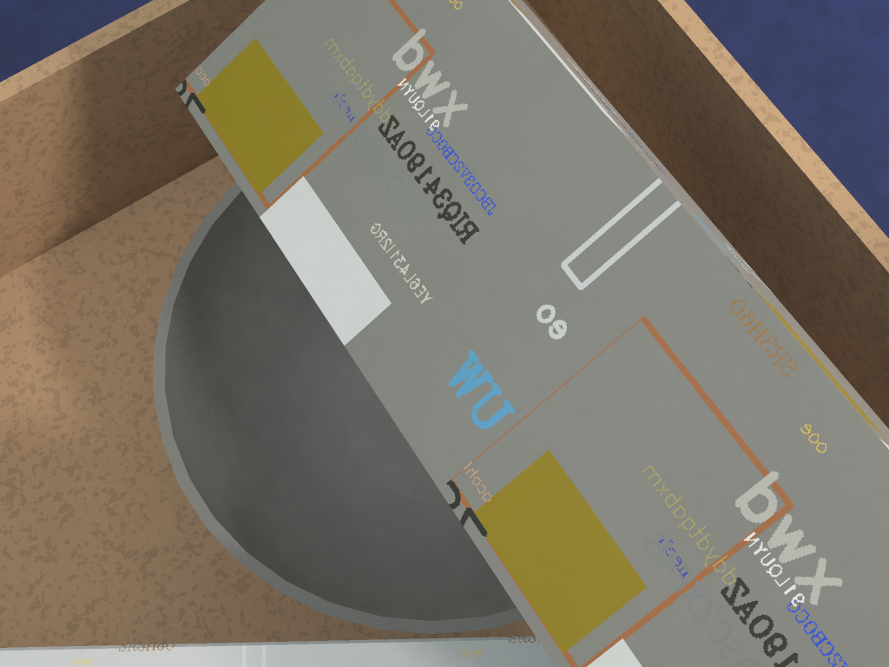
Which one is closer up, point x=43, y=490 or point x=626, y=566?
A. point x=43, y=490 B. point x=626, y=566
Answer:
B.
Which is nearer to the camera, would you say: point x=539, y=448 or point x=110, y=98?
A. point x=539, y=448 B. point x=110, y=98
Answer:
A.
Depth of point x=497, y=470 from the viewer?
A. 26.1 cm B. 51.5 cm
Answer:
A.
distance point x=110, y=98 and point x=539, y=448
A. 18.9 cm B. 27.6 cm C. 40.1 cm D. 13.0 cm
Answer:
A.
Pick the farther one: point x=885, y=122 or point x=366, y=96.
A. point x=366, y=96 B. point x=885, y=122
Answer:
B.
